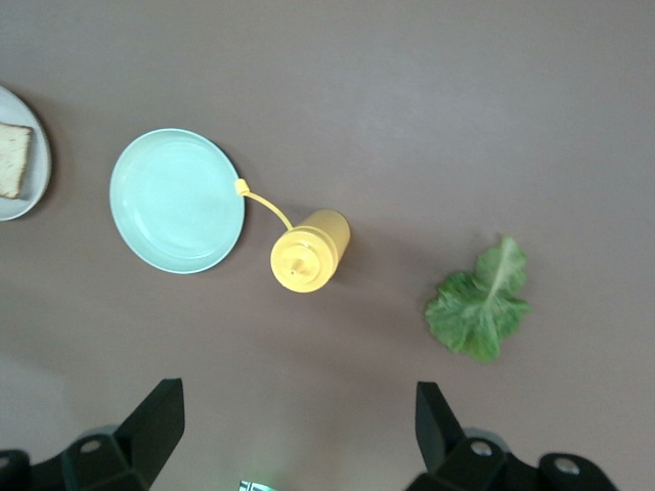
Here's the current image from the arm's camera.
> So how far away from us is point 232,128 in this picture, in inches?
About 21 in.
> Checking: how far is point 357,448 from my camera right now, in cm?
About 60 cm.
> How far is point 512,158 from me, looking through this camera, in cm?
About 48 cm.
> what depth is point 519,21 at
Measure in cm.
About 45 cm.
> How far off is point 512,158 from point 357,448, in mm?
About 468 mm.
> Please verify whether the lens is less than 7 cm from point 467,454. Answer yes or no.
No.
